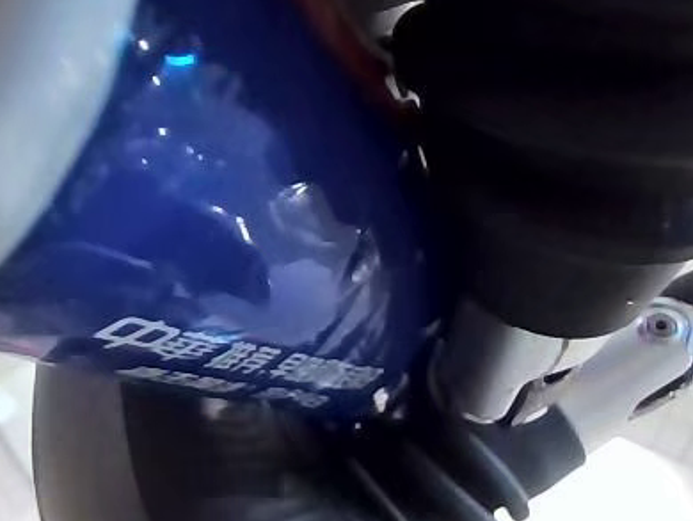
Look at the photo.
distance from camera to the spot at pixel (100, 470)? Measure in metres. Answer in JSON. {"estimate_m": 0.072}
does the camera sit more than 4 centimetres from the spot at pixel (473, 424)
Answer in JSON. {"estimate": true}
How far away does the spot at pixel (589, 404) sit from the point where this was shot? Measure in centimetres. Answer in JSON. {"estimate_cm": 15.5}
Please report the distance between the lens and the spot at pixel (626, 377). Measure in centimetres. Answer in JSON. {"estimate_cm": 16.2}
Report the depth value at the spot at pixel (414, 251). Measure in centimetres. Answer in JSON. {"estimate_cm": 7.8}
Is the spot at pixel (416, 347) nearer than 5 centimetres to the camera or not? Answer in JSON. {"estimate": false}
